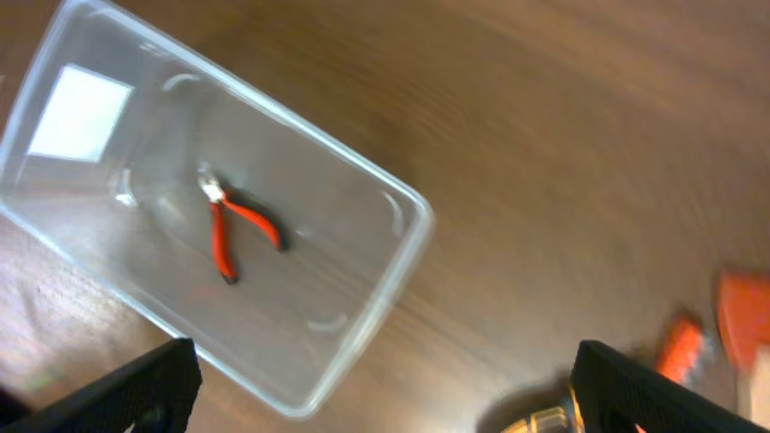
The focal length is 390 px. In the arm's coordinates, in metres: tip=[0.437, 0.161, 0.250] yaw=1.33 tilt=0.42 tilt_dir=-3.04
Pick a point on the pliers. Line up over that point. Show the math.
Pliers: pixel (223, 199)
Going straight down, the gripper lands at: (426, 244)
Offset right in the picture ≈ -0.198 m
Offset up in the picture ≈ 0.040 m
Picture right, in the arm's axes = (cos(yaw), sin(yaw)) = (cos(1.33), sin(1.33)) = (0.238, 0.971)
Picture up, in the arm's axes = (-sin(yaw), cos(yaw)) = (-0.971, 0.238)
Move = offset right * picture right + offset up * picture up = -0.198 * (0.238, 0.971) + 0.040 * (-0.971, 0.238) = (-0.086, -0.183) m
Goal = tip + move = (0.437, 0.161) + (-0.086, -0.183) = (0.351, -0.022) m
Length of the move = sqrt((-0.086)^2 + (-0.183)^2) = 0.202 m
Already lined up (within 0.02 m)? 0.202 >= 0.02, so no
